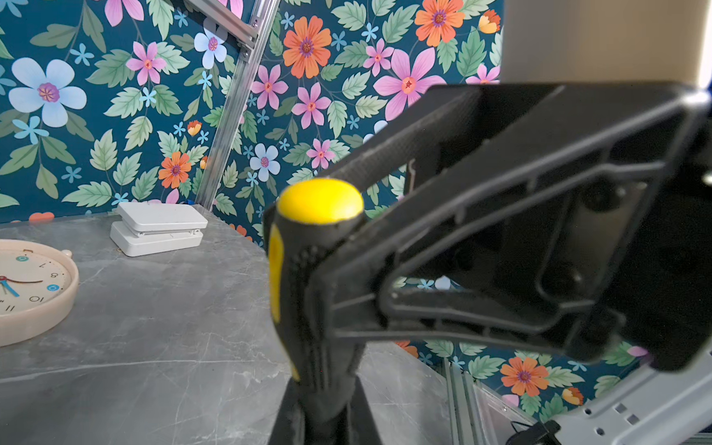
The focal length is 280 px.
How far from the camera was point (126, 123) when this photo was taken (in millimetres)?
451

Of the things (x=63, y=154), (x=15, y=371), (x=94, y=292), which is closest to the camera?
(x=15, y=371)

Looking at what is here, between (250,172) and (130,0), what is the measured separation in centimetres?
34.8

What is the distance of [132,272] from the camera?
1.284 feet

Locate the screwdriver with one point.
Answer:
[311, 291]

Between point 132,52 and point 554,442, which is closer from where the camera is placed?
point 554,442

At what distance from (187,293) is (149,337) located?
0.101 meters

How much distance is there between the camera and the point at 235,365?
354 millimetres

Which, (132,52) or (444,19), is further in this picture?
(444,19)

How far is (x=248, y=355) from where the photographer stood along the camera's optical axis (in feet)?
1.238

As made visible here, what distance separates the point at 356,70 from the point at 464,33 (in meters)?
0.205

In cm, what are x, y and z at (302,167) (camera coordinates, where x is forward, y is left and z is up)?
(63.8, 13.0, 11.9)

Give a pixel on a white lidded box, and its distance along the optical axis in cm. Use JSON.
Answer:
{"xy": [158, 228], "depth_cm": 42.2}

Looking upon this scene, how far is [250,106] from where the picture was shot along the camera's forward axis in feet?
2.129

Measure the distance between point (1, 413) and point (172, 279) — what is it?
9.36 inches

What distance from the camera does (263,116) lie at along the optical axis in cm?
64.4

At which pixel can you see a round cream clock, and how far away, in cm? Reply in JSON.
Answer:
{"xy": [4, 291], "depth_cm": 24.5}

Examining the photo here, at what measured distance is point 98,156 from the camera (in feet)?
1.416

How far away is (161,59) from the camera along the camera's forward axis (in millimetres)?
464

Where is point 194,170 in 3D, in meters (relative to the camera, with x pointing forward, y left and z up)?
(0.626, 0.387, 0.114)
